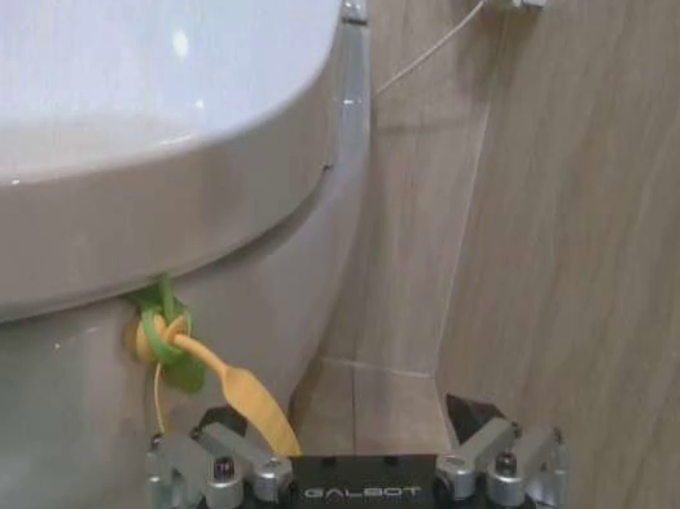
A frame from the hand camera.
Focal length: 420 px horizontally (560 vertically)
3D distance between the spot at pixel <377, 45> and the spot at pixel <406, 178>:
0.184m
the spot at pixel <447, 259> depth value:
0.835m
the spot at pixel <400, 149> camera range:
0.796m
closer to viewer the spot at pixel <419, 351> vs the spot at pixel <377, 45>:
the spot at pixel <377, 45>
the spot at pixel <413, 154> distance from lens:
0.795m
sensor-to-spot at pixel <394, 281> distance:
0.854m
